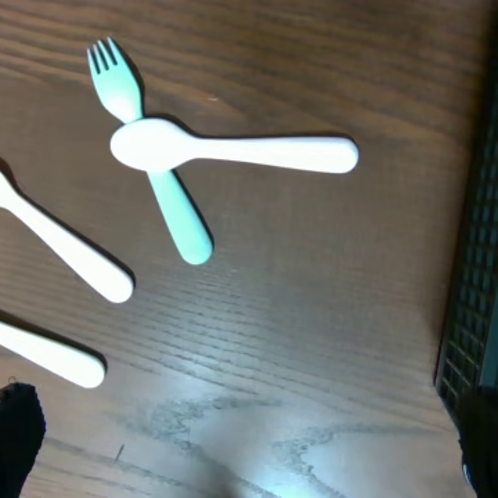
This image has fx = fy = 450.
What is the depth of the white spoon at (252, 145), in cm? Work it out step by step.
True size ≈ 15.7 cm
Edges: (111, 145), (354, 145)
Size in pixels = 354 - 111 = 243 px
Depth = focal length · true size / size in pixels = 450 · 15.7 / 243 = 29.1 cm
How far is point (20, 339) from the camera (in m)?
0.313
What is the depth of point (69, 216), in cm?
30.5
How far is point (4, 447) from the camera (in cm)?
8.5
